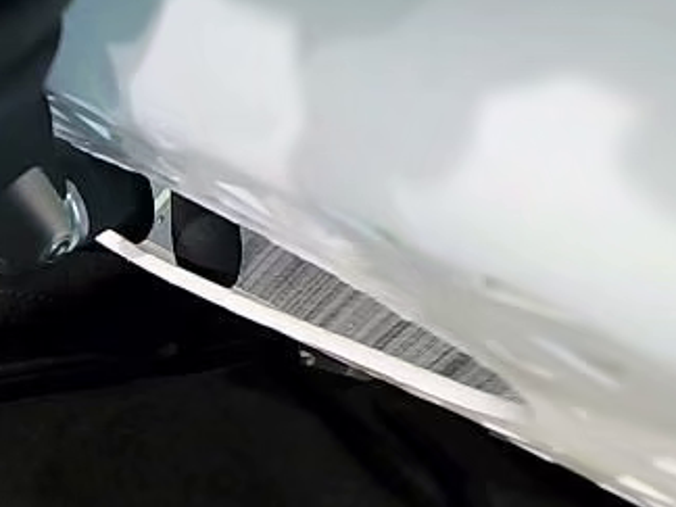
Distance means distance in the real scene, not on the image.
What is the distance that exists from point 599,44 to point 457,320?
0.107 feet

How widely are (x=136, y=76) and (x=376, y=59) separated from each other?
0.087 ft

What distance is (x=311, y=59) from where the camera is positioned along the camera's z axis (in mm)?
58

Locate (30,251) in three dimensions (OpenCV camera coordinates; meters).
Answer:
(-0.043, 0.000, 0.086)

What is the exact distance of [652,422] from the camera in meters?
0.072

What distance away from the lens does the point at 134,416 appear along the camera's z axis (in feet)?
0.396

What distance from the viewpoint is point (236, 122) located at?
2.54 inches

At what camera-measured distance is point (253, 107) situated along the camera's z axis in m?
0.063

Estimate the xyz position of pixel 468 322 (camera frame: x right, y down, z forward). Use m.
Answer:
(0.013, 0.007, 0.073)

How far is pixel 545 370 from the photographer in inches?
2.93

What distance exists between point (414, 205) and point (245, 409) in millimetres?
77

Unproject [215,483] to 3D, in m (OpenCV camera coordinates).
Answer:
(-0.021, 0.039, 0.112)

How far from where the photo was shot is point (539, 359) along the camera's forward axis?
0.239ft

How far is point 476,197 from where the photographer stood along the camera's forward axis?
57 mm

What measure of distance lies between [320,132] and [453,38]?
0.014 metres

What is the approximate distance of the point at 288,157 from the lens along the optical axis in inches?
2.52
